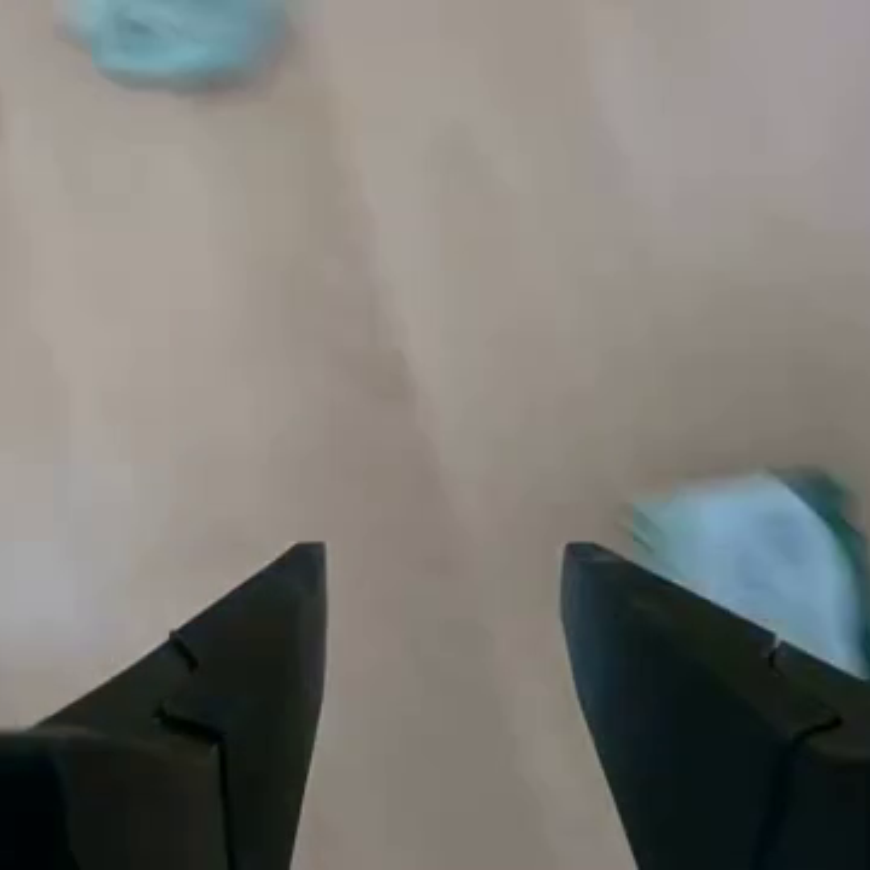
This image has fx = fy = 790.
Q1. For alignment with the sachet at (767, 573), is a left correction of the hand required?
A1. Nope

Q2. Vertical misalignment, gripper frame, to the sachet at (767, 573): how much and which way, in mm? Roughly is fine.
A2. A correction of 15 millimeters down.

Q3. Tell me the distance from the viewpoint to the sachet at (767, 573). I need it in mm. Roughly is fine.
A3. It's 139 millimeters away.

